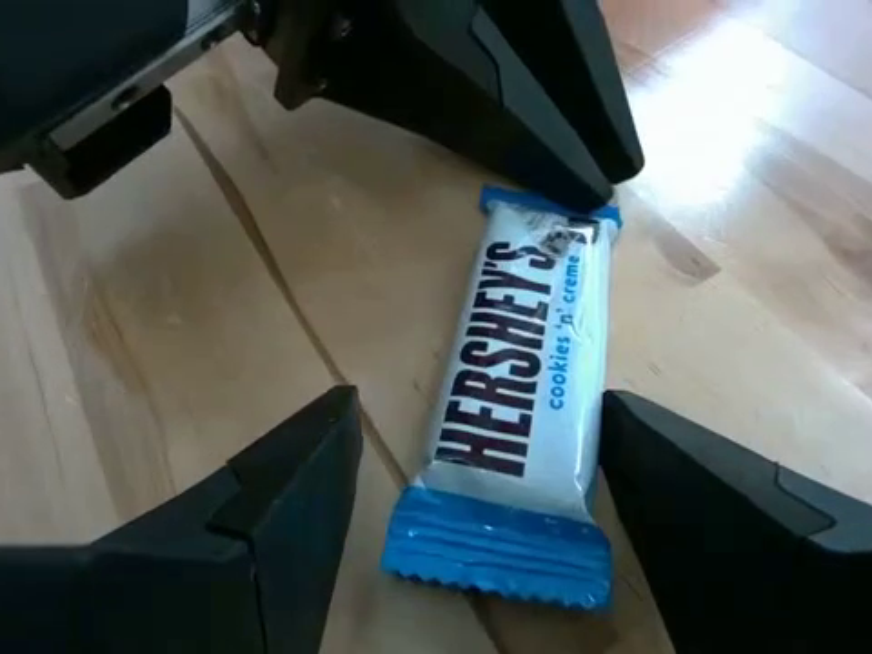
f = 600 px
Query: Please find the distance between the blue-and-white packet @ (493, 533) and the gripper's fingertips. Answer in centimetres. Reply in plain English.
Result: About 2.2cm straight-line.
